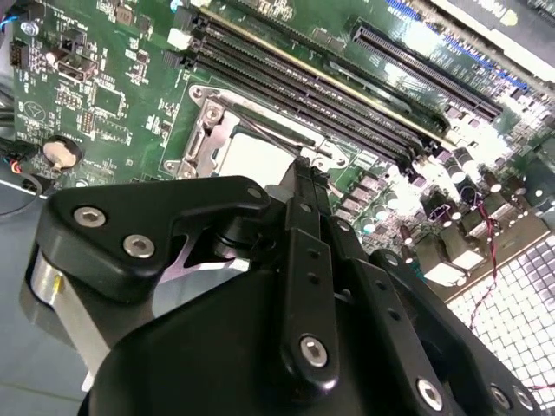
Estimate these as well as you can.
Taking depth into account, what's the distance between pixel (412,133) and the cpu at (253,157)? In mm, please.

They're about 92 millimeters apart.

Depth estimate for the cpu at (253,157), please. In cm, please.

20.6 centimeters, roughly.

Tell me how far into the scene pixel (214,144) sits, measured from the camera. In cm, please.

It's about 20.4 centimeters away.

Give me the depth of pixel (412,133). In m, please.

It's 0.193 meters away.

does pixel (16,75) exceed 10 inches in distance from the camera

Nope

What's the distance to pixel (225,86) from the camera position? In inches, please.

The camera is 7.4 inches from pixel (225,86).

